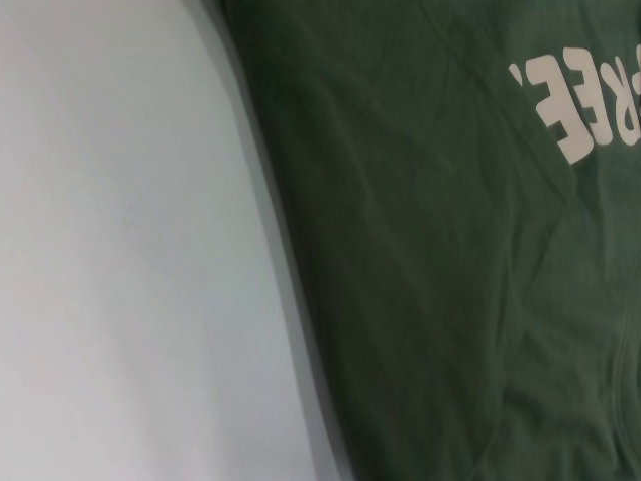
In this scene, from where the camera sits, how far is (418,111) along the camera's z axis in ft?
0.770

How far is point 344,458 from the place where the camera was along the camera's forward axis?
7.98 inches

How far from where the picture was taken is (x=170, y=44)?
17.8 centimetres

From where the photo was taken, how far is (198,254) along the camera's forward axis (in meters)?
0.176

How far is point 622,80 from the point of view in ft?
1.184

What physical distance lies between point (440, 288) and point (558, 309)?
85 mm

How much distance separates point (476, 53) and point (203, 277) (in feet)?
0.527

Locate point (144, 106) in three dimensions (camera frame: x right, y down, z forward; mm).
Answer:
(-49, -37, 172)

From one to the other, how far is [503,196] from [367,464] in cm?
12.5

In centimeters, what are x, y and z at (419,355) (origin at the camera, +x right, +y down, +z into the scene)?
(3.5, 4.0, 21.6)

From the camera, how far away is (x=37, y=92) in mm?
153

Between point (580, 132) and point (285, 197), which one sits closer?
point (285, 197)

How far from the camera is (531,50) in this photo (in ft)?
0.971

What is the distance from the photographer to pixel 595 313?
0.304 m

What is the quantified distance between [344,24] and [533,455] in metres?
0.186

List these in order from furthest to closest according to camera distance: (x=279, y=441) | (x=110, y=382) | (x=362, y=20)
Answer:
(x=362, y=20), (x=279, y=441), (x=110, y=382)

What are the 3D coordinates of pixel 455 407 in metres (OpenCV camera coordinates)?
(0.049, 0.061, 0.224)

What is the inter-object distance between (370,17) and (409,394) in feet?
0.442

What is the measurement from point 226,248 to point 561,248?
17.6cm

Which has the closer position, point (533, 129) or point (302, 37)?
point (302, 37)

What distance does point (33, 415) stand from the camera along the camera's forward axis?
5.62 inches

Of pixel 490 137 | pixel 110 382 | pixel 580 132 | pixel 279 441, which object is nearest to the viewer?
pixel 110 382

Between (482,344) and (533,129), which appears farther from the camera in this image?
(533,129)
